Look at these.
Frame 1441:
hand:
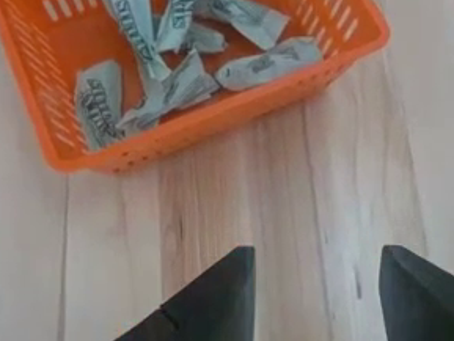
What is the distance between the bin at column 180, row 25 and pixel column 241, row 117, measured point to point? Approximately 5.6 cm.
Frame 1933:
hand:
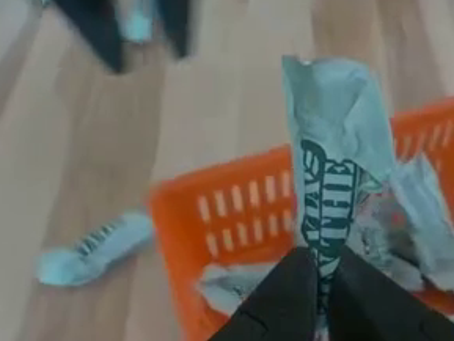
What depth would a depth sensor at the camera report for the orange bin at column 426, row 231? Approximately 20.2 cm.
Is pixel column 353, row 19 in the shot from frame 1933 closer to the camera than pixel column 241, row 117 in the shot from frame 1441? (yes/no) No.
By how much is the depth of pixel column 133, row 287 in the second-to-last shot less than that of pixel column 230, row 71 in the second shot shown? 6.5 cm.
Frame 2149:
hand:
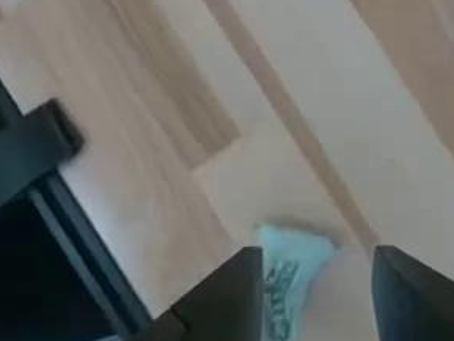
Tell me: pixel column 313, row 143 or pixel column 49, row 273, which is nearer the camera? Pixel column 313, row 143.
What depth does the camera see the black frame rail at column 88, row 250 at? Approximately 23.3 cm.
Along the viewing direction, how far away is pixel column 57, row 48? Approximately 22.2 cm.
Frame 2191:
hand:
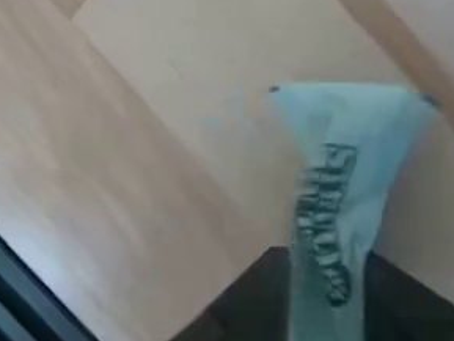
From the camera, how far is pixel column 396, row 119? Approximately 9.2 cm.
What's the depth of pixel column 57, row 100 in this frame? Approximately 11.9 cm.
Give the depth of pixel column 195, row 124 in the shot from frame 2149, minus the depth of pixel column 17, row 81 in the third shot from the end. -10.7 cm.
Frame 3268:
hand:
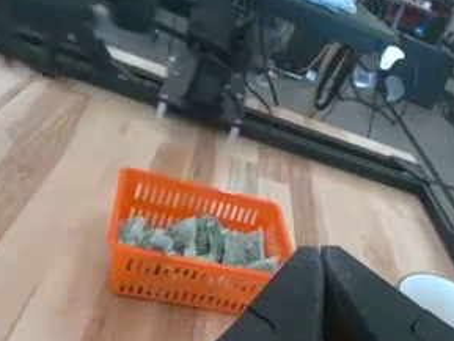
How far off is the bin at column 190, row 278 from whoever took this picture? Approximately 39.6 cm.
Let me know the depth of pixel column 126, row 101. Approximately 72.0 cm.
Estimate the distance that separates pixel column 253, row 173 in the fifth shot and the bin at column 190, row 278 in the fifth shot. Approximately 28.4 cm.
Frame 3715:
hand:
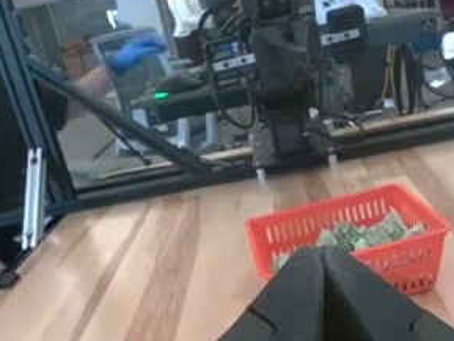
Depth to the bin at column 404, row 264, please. Approximately 38.1 cm.
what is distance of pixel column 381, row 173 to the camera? Approximately 66.2 cm.
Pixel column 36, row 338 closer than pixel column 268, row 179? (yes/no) Yes.
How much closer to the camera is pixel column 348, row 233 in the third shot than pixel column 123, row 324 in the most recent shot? 27.5 cm.
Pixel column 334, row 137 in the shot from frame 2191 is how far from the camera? Approximately 9.3 cm.
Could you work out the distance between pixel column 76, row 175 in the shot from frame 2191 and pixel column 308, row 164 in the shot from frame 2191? Approximately 5.6 cm.
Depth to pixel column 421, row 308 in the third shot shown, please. Approximately 7.7 cm.
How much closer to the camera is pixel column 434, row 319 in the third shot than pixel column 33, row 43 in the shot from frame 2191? 4.5 cm.
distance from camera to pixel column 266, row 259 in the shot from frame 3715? Approximately 45.9 cm.
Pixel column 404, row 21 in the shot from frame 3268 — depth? Approximately 417.3 cm.
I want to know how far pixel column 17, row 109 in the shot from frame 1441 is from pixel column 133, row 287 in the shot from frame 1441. Approximately 10.8 cm.
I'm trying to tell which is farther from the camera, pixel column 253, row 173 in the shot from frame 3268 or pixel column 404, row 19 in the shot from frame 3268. Pixel column 404, row 19 in the shot from frame 3268.
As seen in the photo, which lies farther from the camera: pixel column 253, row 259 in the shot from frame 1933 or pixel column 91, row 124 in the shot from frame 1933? Pixel column 91, row 124 in the shot from frame 1933.
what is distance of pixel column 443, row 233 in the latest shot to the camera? Approximately 37.0 cm.
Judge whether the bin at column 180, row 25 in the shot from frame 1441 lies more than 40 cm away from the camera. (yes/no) No.
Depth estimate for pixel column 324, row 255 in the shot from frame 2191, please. Approximately 9.5 cm.
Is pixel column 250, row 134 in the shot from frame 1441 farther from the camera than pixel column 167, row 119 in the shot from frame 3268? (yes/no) No.
